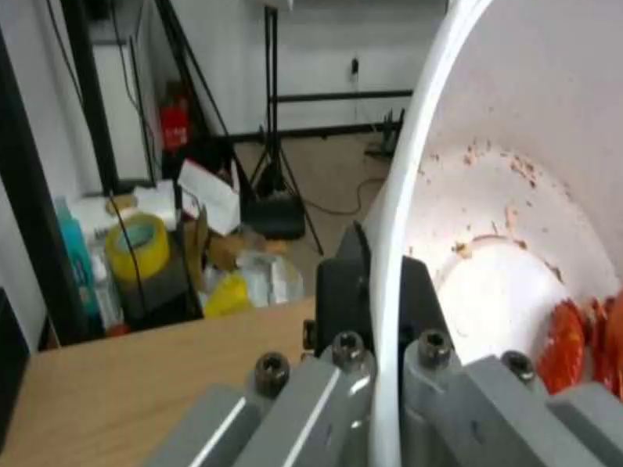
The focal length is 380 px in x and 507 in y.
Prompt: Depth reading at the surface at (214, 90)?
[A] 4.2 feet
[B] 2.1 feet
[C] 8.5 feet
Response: [C] 8.5 feet

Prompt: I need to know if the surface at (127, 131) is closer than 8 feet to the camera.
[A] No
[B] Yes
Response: [B] Yes

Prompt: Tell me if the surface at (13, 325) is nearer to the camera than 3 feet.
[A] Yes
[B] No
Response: [A] Yes

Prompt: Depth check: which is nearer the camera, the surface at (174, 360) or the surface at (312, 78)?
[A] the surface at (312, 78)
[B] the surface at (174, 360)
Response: [B] the surface at (174, 360)

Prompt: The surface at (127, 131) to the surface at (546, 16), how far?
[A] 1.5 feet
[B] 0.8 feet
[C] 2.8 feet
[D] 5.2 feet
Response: [D] 5.2 feet

